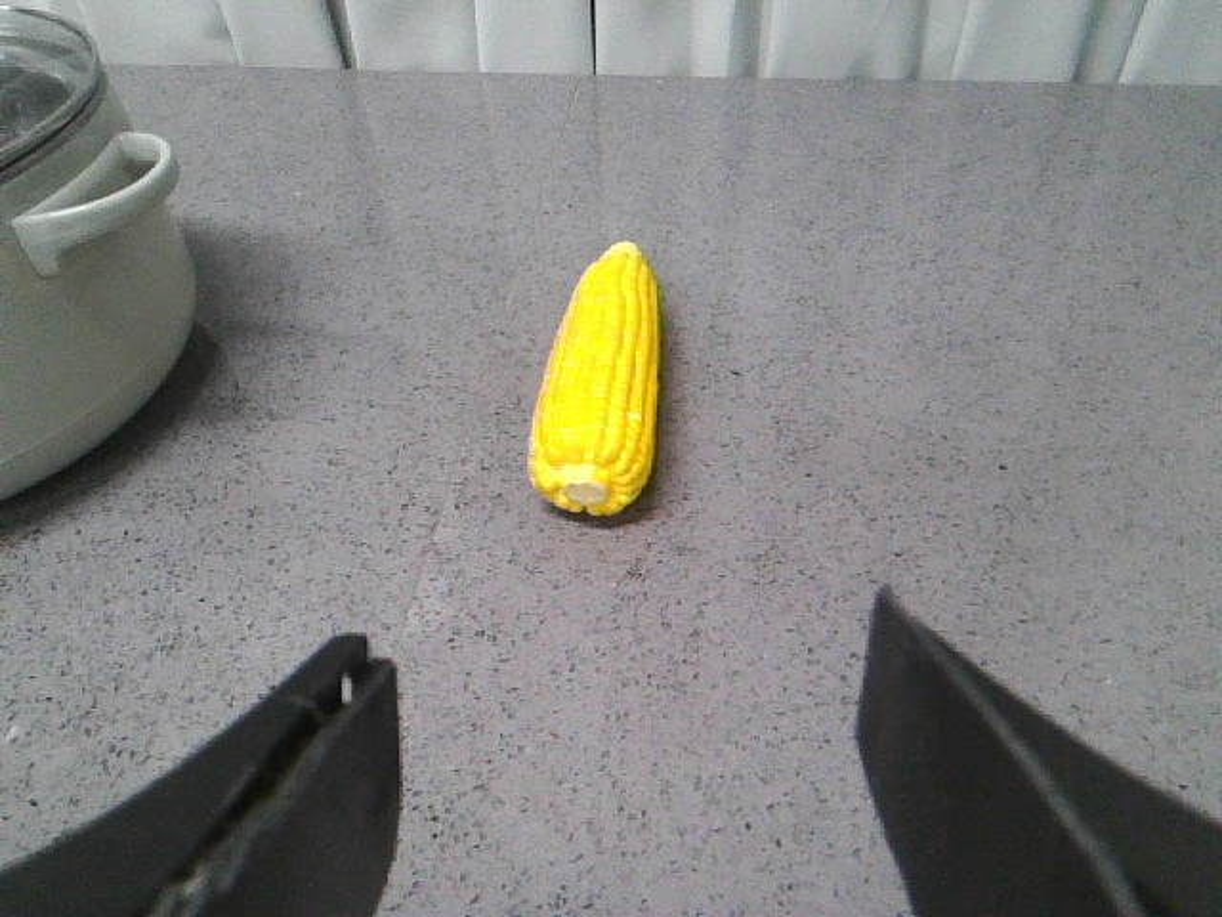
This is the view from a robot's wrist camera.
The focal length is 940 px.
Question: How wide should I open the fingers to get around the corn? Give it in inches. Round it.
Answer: 2 inches, roughly.

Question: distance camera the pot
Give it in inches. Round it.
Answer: Its depth is about 15 inches.

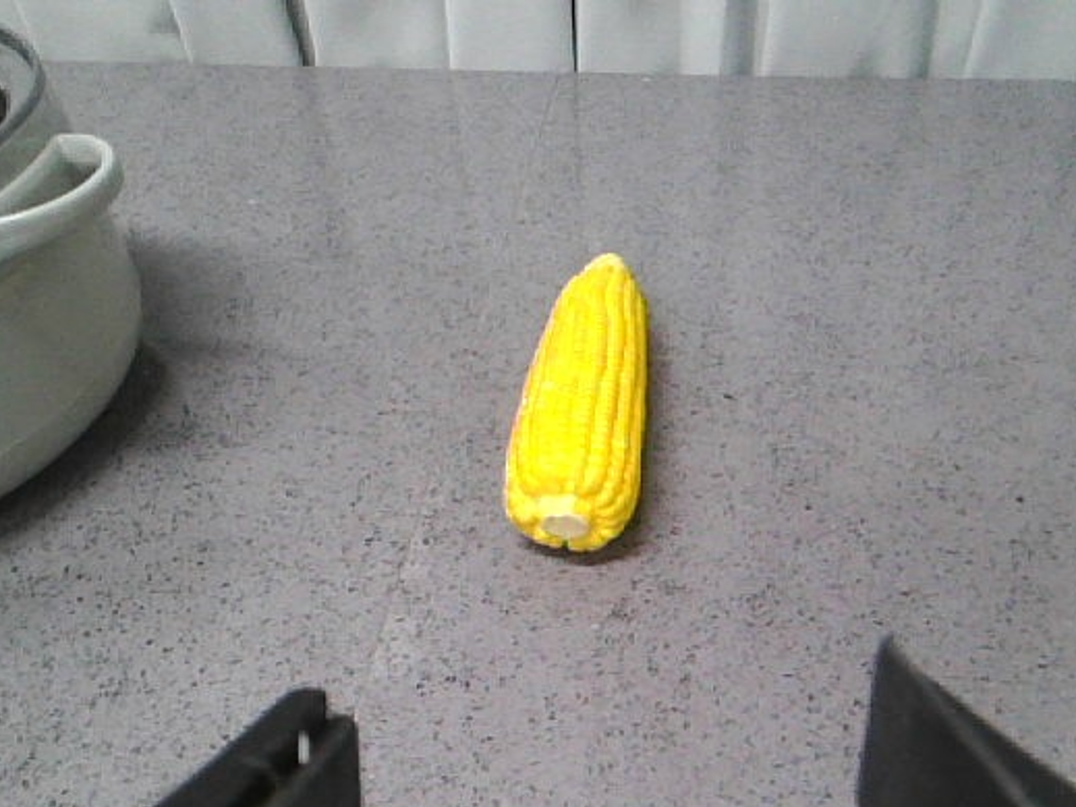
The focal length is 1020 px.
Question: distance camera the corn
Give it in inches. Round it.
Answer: Its depth is about 15 inches.

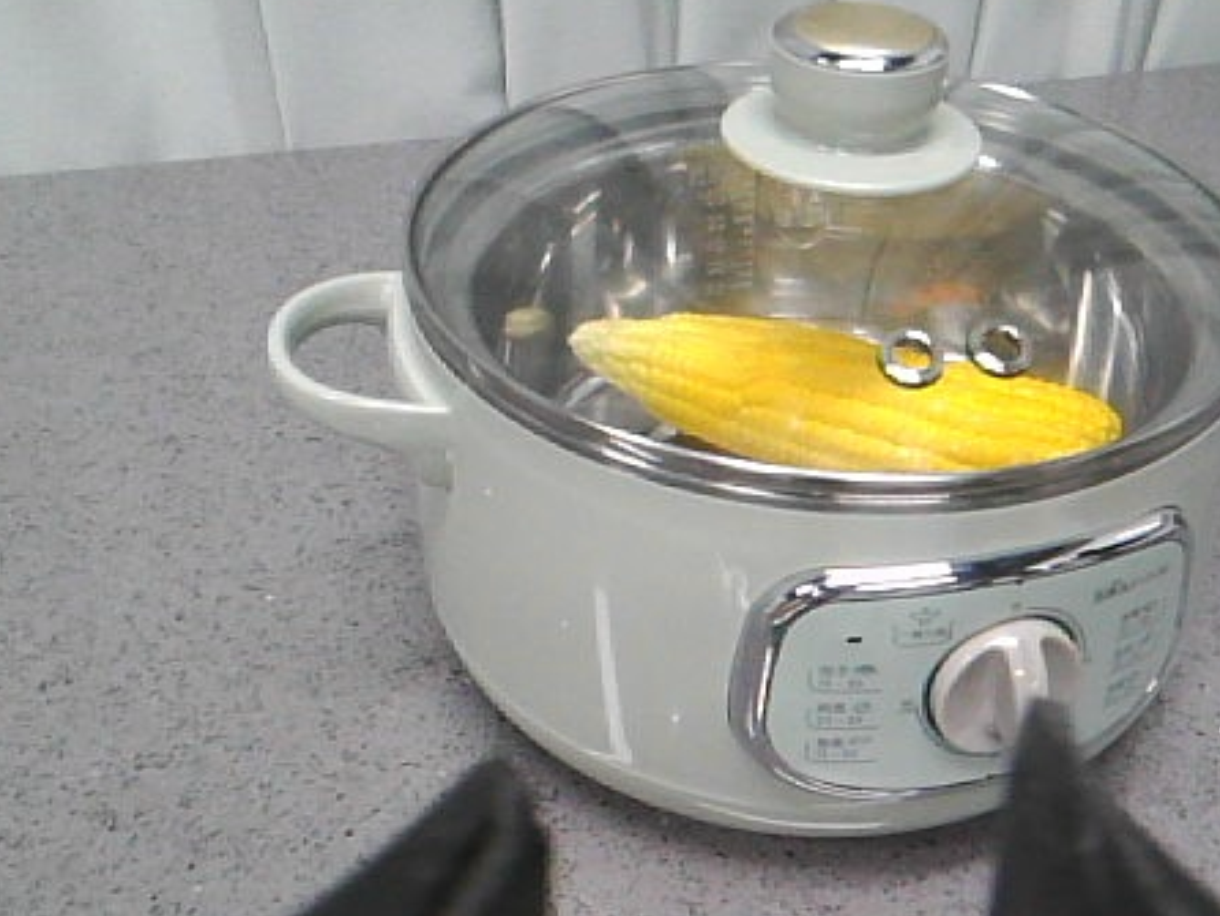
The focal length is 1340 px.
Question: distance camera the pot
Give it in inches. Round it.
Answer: Its depth is about 12 inches.

